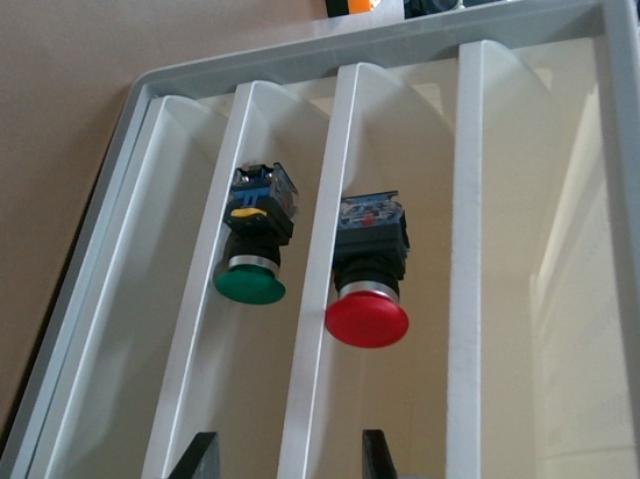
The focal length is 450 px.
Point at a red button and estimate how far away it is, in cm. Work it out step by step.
Pixel: (367, 320)
Edges: (326, 319), (407, 319)
Span in the image = 407 - 326 = 81 px
Actual span: about 3.6 cm
Depth = focal length * actual span / span in the image = 450 * 3.6 / 81 = 20.0 cm
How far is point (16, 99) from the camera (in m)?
0.23
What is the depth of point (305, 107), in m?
0.28
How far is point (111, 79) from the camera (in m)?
0.29
